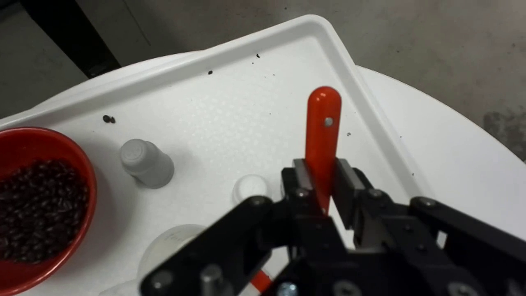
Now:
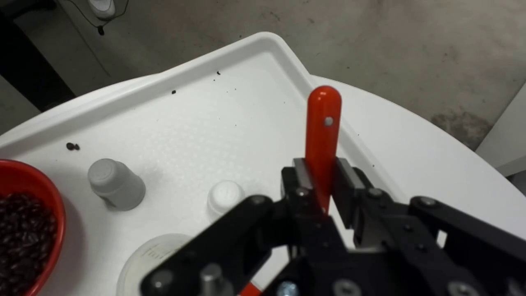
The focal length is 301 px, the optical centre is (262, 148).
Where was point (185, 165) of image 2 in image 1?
[215, 150]
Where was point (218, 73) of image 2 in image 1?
[258, 56]
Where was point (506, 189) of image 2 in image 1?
out of view
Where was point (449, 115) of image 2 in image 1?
[505, 114]
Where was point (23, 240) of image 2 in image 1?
[59, 206]
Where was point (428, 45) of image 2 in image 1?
[494, 32]
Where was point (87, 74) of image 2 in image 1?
[131, 37]
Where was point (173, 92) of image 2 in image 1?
[210, 72]
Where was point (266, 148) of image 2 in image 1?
[299, 141]
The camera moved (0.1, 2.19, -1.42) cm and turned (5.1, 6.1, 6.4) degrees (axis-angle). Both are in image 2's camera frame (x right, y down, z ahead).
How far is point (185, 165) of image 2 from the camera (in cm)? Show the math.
Match in image 1: (215, 150)
Lens distortion: small
Without the rotation = (215, 150) rotated by (-5.1, -6.1, -6.4) degrees = (183, 184)
Shift in y = 184 - 165 = 19 px
Pixels from centre = 184 - 148 = 36 px
Depth = (focal length × move down - pixels from centre × move ahead) / shift = (301 × 2.19 - 36 × (-1.42)) / 19 = (659.19 - (-51.12)) / 19 = 710.31 / 19 = 37.4 cm
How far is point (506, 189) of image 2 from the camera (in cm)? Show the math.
Match in image 1: out of view, so can't triangulate
Depth ≈ 41.3 cm
